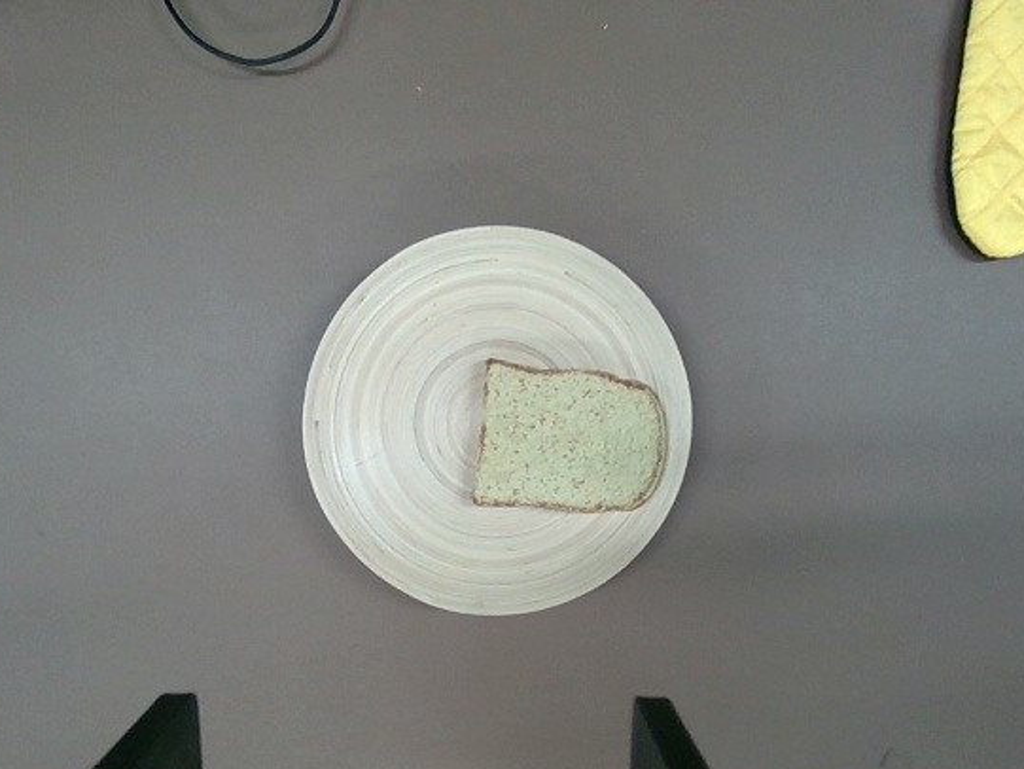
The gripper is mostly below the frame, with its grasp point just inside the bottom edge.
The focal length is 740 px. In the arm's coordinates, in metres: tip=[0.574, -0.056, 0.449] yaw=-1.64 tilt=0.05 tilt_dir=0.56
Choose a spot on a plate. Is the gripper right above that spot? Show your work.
Plate: at (400, 493)
Spot straight below the gripper: (467, 514)
Gap right in the picture ≈ -0.054 m
Gap up in the picture ≈ 0.018 m
Picture right, in the arm's axes = (cos(yaw), sin(yaw)) = (cos(-1.64), sin(-1.64)) = (-0.069, -0.998)
Picture up, in the arm's axes = (-sin(yaw), cos(yaw)) = (0.998, -0.069)
Move = gap right * picture right + gap up * picture up = -0.054 * (-0.069, -0.998) + 0.018 * (0.998, -0.069) = (0.022, 0.053) m
Goal = tip + move = (0.574, -0.056) + (0.022, 0.053) = (0.596, -0.003) m
Distance to move = sqrt(0.022^2 + 0.053^2) = 0.057 m
Lined up (within 0.02 m)? 0.057 >= 0.02, so no
